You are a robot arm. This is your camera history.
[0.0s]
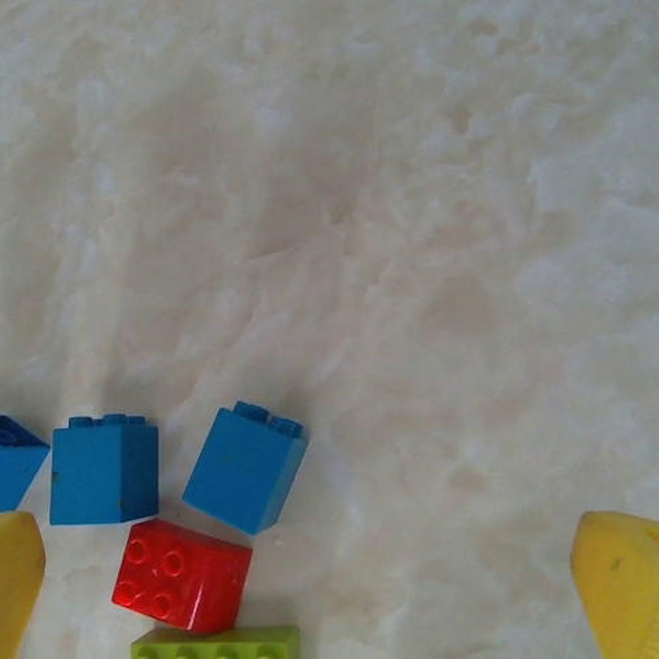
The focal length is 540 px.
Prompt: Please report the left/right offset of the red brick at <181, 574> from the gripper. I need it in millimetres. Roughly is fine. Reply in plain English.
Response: It's 48 mm left.

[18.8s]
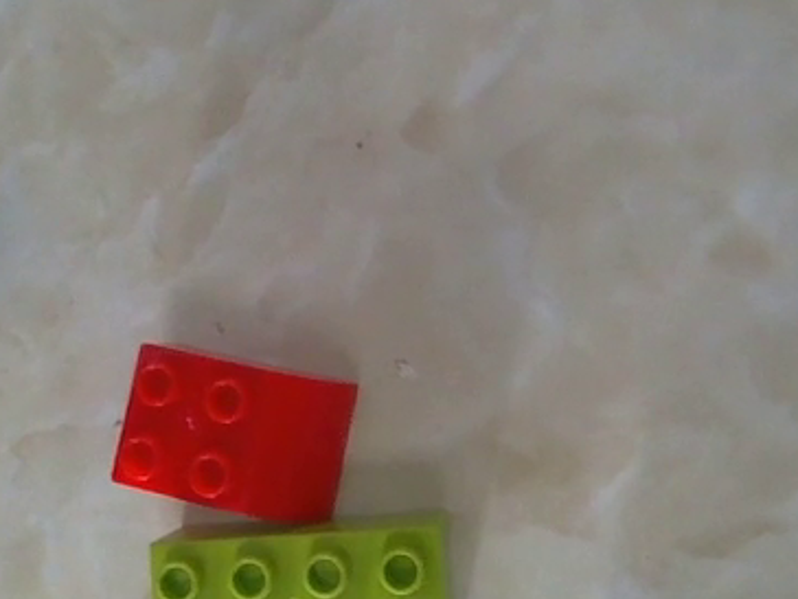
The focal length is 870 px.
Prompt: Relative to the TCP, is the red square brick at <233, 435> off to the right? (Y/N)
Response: N

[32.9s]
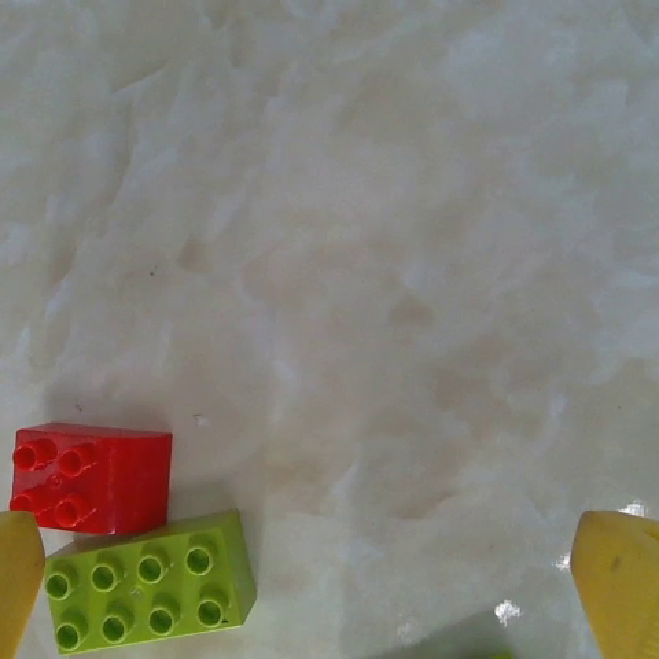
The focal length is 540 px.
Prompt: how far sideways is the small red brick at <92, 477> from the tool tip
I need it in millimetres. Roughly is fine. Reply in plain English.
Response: Maybe 69 mm left.

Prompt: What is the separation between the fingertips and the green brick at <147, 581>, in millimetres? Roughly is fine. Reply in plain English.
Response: Something like 96 mm.

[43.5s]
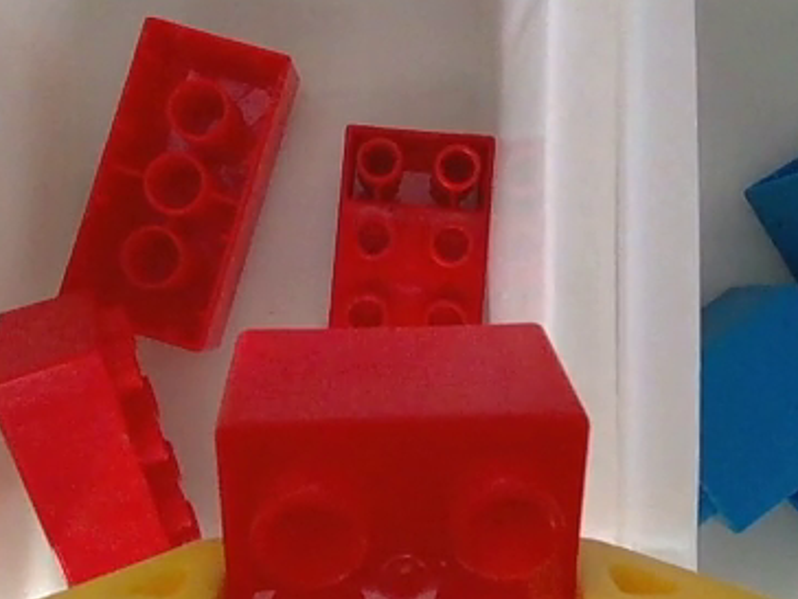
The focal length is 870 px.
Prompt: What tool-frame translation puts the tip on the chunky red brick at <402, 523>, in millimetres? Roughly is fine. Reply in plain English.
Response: You'd move 0 mm right, 18 mm up and 10 mm back.

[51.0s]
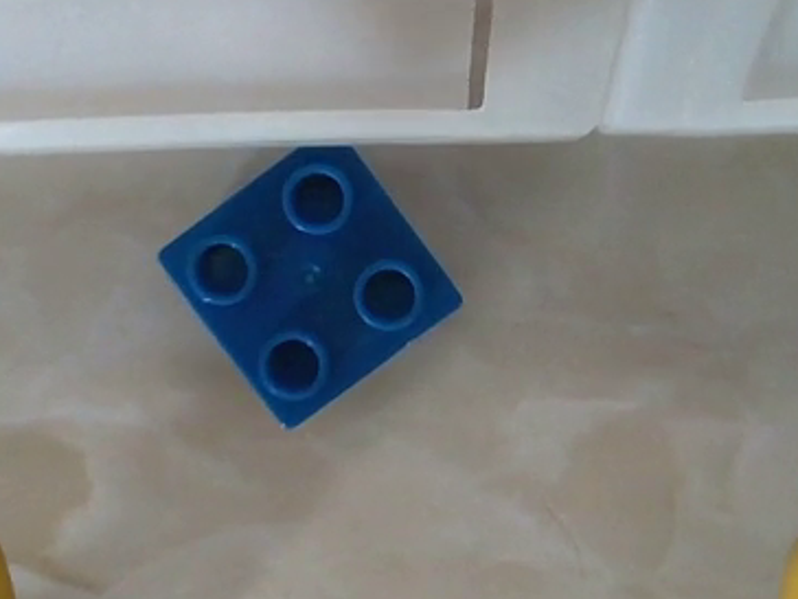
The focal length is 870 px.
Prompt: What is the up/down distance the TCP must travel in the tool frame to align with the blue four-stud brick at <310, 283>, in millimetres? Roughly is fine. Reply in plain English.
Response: Approximately 16 mm up.

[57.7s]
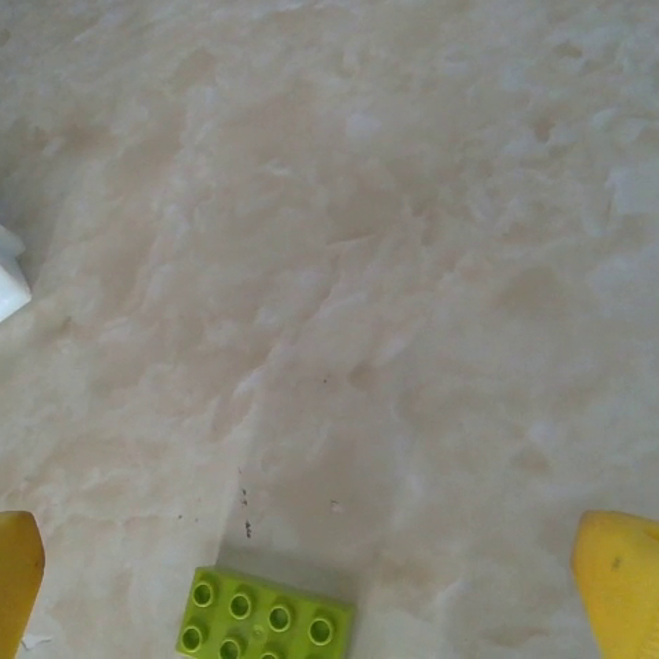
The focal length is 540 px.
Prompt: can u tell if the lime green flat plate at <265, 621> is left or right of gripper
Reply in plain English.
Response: Should be left.

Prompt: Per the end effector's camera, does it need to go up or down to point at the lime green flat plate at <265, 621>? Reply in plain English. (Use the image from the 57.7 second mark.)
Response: Move the hand down.

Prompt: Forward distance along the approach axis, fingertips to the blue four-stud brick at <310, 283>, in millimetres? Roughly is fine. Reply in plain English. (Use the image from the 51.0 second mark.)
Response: About 38 mm, forward only.

